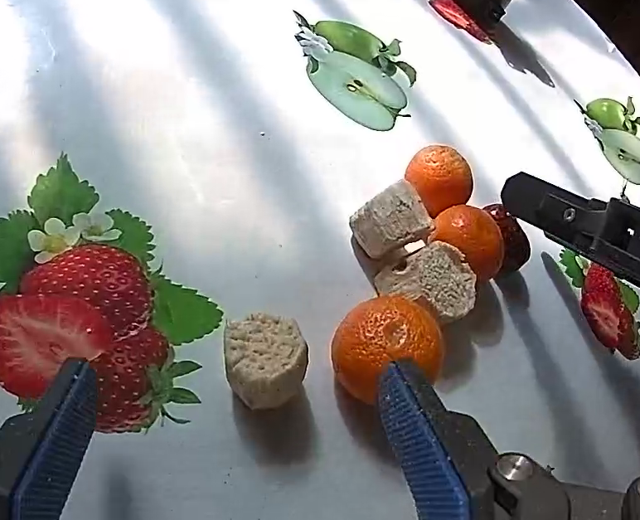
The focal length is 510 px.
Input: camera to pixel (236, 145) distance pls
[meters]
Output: About 0.199 meters.
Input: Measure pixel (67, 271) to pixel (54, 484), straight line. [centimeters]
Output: About 8.3 centimeters.
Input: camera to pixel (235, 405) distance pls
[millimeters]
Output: About 149 millimeters.
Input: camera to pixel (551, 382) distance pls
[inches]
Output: About 8.3 inches.
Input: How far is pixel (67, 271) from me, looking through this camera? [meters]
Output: About 0.145 meters.
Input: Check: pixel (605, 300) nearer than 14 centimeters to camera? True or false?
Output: False.
